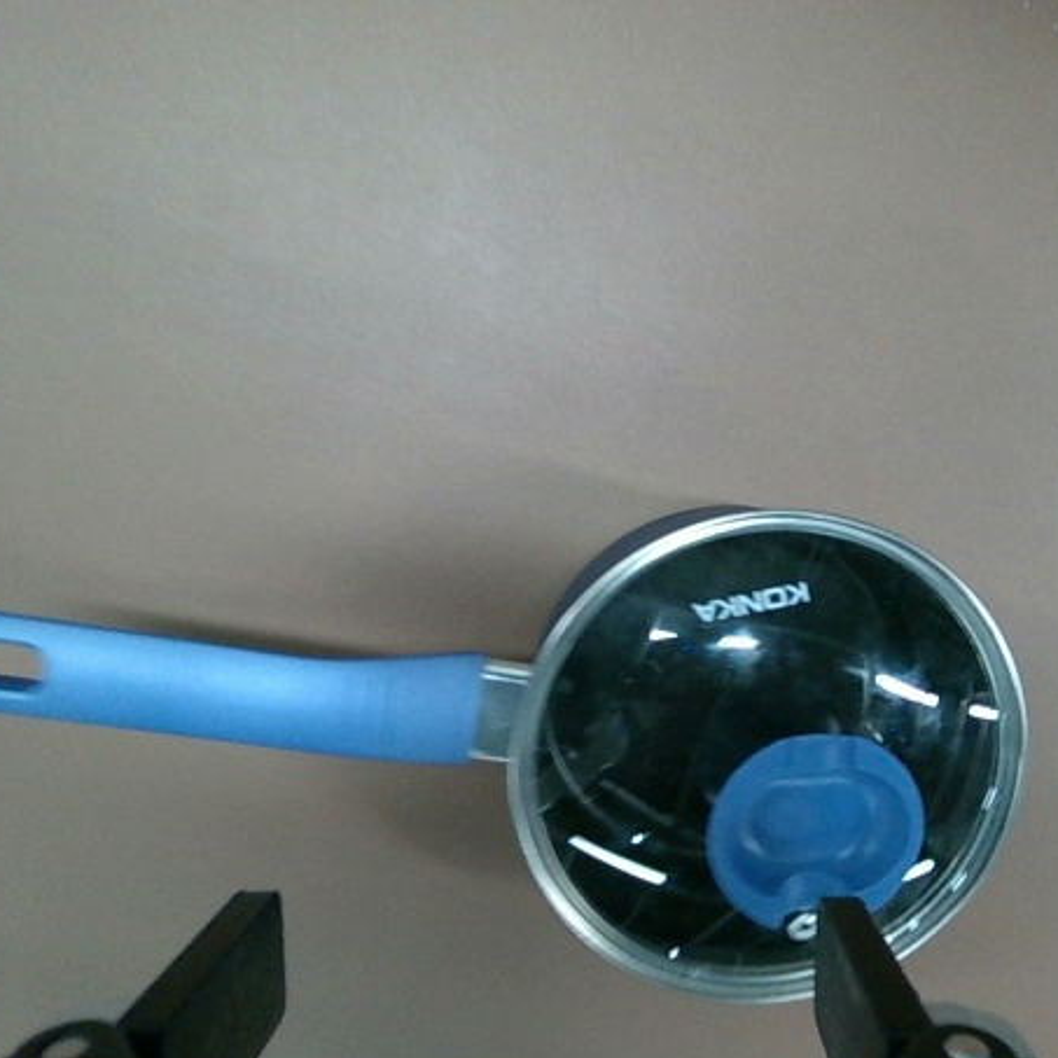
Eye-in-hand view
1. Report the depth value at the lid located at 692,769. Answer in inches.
11.1 in from the camera.
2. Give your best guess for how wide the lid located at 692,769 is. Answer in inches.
Somewhere near 6.4 in.
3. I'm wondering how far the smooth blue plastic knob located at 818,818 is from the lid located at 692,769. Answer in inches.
1.9 in
